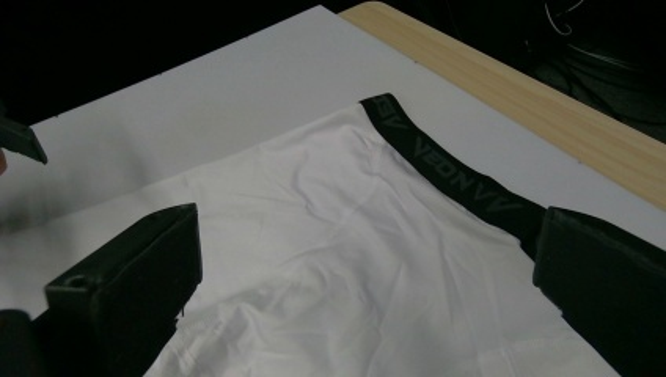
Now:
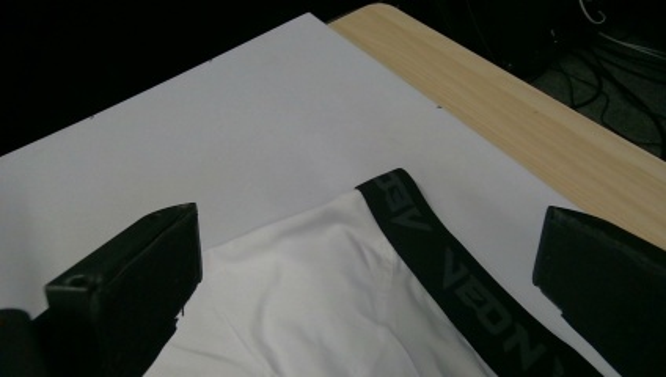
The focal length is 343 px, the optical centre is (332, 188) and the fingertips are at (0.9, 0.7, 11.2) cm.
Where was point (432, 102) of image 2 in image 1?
[410, 59]
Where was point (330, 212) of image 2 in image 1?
[342, 116]
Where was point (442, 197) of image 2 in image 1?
[416, 111]
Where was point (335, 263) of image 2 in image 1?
[346, 147]
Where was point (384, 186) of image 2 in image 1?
[376, 101]
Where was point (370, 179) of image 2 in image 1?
[368, 97]
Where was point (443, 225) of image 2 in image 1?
[416, 126]
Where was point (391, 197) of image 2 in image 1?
[381, 108]
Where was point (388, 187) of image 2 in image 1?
[379, 102]
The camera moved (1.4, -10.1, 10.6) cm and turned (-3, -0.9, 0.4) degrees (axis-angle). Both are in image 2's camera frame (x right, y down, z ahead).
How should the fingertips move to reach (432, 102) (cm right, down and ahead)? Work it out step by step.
In image 1: (410, 59)
Lens distortion: small
Corrected for the turn = (410, 59) rotated by (3, 0.9, -0.4) degrees = (416, 37)
Parallax in y = 37 - 102 = -65 px
Pixels from centre = 37 - 188 = -151 px
Depth = (focal length * move down - pixels from centre * move ahead) / parallax = (343 * (-10.1) - (-151) * 10.6) / (-65) = (-3464.3 - (-1600.6)) / (-65) = -1863.7 / (-65) = 28.7 cm
Right of the camera = (x - centre x) * depth / focal length = (432 - 332) * 28.7 / 343 = 8.4 cm
Down from the camera = (y - centre y) * depth / focal length = (102 - 188) * 28.7 / 343 = -7.2 cm
Offset = (right, down, depth) - fingertips = (8.4, -7.2, 28.7) - (0.9, 0.7, 11.2) = (7.5, -7.9, 17.5) cm
Between the fingers? no
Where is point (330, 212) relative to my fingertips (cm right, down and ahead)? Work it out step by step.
In image 1: (342, 116)
Lens distortion: small
Corrected for the turn = (342, 116) rotated by (3, 0.9, -0.4) degrees = (347, 97)
Parallax in y = 97 - 212 = -115 px
Pixels from centre = 97 - 188 = -91 px
Depth = (focal length * move down - pixels from centre * move ahead) / parallax = (343 * (-10.1) - (-91) * 10.6) / (-115) = (-3464.3 - (-964.6)) / (-115) = -2499.7 / (-115) = 21.7 cm
Right of the camera = (x - centre x) * depth / focal length = (330 - 332) * 21.7 / 343 = -0.1 cm
Down from the camera = (y - centre y) * depth / focal length = (212 - 188) * 21.7 / 343 = 1.5 cm
Offset = (right, down, depth) - fingertips = (-0.1, 1.5, 21.7) - (0.9, 0.7, 11.2) = (-1.0, 0.8, 10.5) cm
Between the fingers? no
